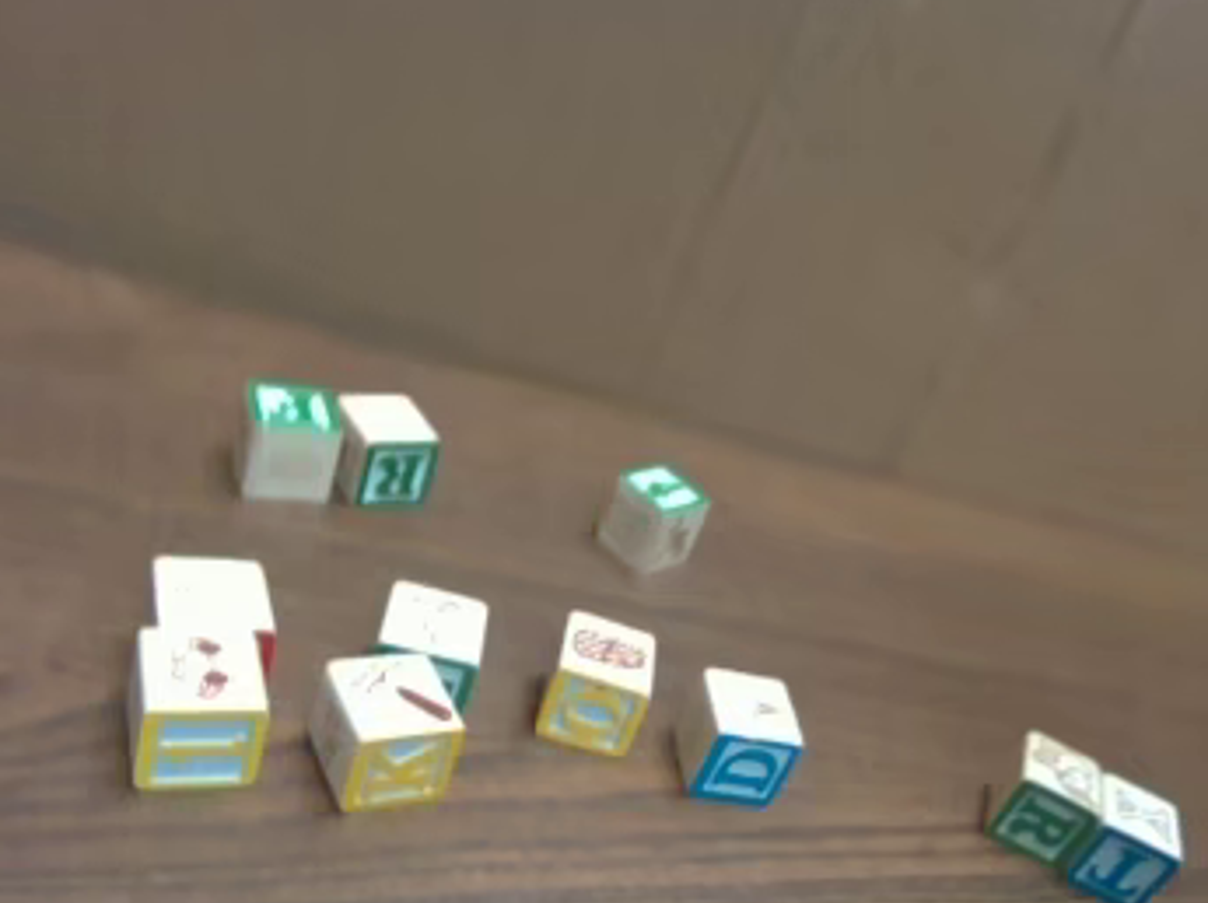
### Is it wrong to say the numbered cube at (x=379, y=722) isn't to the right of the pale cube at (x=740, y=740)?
No.

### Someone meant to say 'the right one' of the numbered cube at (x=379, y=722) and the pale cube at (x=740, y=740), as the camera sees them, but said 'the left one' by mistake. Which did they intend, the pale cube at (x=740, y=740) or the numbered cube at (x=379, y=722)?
The pale cube.

